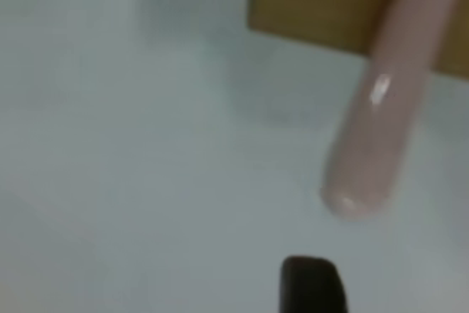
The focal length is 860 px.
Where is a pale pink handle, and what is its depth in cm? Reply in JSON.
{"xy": [363, 172], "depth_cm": 17.6}
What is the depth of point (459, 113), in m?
0.222
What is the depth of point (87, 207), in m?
0.240
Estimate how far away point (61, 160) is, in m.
0.235
